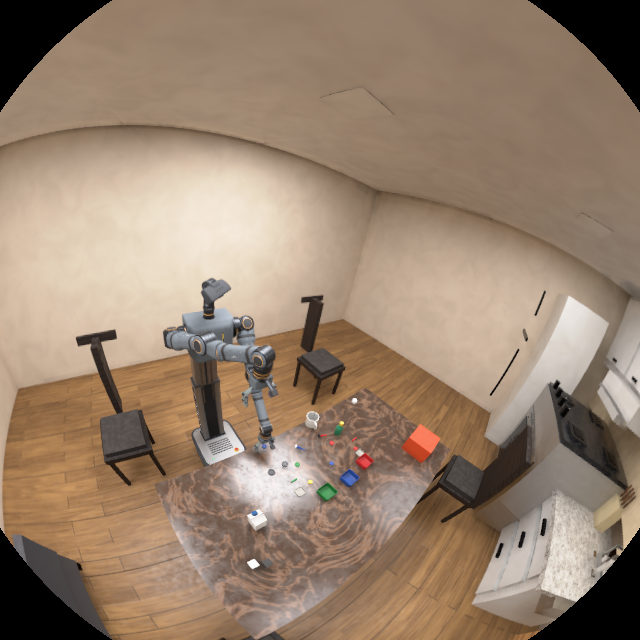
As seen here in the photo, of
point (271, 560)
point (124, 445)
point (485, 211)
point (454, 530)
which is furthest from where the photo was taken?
point (485, 211)

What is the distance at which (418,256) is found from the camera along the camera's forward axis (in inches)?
150.05

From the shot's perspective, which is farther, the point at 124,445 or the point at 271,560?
the point at 124,445

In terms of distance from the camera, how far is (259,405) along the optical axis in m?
1.211

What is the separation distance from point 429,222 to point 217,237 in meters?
3.447

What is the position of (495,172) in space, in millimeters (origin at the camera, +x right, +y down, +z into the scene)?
(1471, -1237, 1242)

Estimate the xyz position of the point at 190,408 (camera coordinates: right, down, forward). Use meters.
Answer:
(-1.469, 1.004, 2.190)

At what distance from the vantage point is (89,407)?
155.6 cm

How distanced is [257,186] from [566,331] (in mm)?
4411

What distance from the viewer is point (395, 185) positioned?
10.576 feet

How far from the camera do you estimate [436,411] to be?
3.010m

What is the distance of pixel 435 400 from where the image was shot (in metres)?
3.251

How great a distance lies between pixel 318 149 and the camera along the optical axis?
7.484 feet

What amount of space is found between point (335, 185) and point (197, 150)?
7.543ft

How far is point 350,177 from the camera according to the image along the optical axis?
11.555ft

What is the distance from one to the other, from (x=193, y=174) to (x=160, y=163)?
0.435 metres

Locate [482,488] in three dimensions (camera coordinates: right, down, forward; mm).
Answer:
(1401, 1453, 1245)

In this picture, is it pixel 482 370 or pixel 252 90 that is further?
pixel 482 370

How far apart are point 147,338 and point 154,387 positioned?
67.6 centimetres

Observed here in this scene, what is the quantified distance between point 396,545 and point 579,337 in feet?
10.144

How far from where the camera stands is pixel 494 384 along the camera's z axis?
3036 mm

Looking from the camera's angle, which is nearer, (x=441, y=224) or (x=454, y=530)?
(x=454, y=530)

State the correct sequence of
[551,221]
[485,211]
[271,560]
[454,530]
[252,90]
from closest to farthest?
1. [271,560]
2. [252,90]
3. [454,530]
4. [551,221]
5. [485,211]
